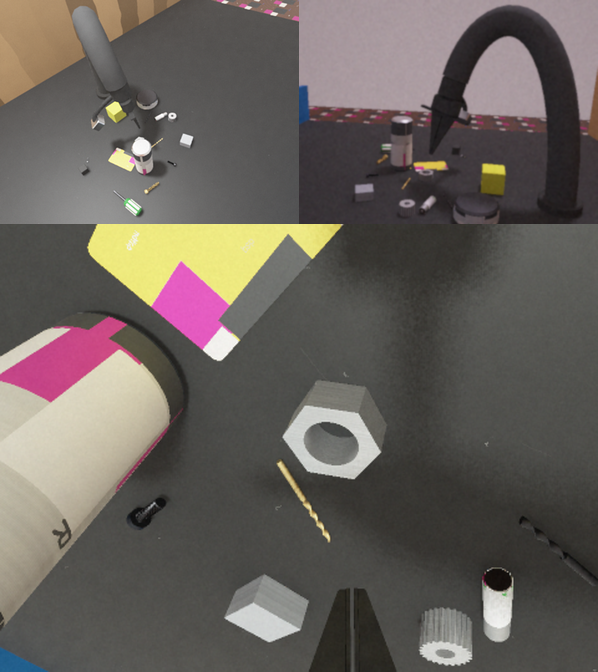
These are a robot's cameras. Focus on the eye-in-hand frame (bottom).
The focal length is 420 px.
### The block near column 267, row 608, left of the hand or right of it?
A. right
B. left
B

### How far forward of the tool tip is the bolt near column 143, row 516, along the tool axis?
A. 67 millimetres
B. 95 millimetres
B

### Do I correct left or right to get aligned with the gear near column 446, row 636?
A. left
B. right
B

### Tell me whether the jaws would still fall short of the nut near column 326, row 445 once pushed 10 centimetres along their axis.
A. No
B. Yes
A

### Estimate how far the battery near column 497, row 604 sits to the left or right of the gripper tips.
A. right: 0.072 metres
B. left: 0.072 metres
A

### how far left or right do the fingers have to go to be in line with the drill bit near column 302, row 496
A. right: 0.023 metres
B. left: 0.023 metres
B

